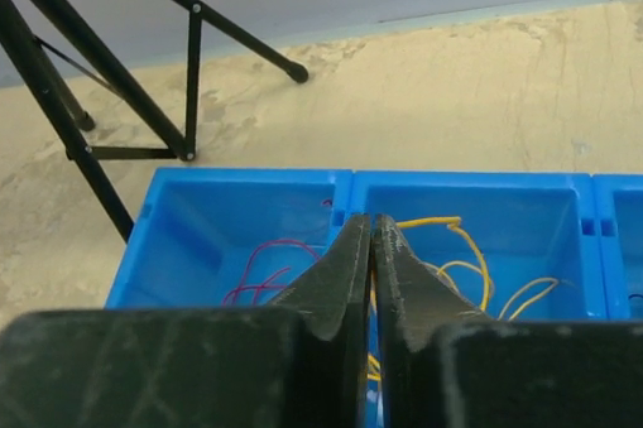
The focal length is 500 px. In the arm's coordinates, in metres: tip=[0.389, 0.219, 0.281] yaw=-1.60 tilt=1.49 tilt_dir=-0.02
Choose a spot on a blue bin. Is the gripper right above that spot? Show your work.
Blue bin: pixel (204, 221)
Spot straight below the gripper: (444, 394)
Offset right in the image ≈ -0.180 m
Offset up in the image ≈ 0.125 m
Image right, in the arm's axes = (cos(yaw), sin(yaw)) = (cos(-1.60), sin(-1.60)) = (-0.029, -1.000)
Image up, in the arm's axes = (-sin(yaw), cos(yaw)) = (1.000, -0.029)
Move = offset right × image right + offset up × image up = -0.180 × (-0.029, -1.000) + 0.125 × (1.000, -0.029) = (0.130, 0.176) m
New position = tip + move = (0.389, 0.219) + (0.130, 0.176) = (0.519, 0.395) m
Distance to move = √(0.130² + 0.176²) = 0.219 m
Lined up (within 0.02 m)? 0.219 ≥ 0.02, so no
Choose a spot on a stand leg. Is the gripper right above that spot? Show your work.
Stand leg: pixel (12, 32)
Spot straight below the gripper: (444, 394)
Offset right in the image ≈ -0.226 m
Offset up in the image ≈ 0.165 m
Image right, in the arm's axes = (cos(yaw), sin(yaw)) = (cos(-1.60), sin(-1.60)) = (-0.029, -1.000)
Image up, in the arm's axes = (-sin(yaw), cos(yaw)) = (1.000, -0.029)
Move = offset right × image right + offset up × image up = -0.226 × (-0.029, -1.000) + 0.165 × (1.000, -0.029) = (0.172, 0.221) m
New position = tip + move = (0.389, 0.219) + (0.172, 0.221) = (0.561, 0.440) m
Distance to move = √(0.172² + 0.221²) = 0.280 m
Lined up (within 0.02 m)? 0.280 ≥ 0.02, so no
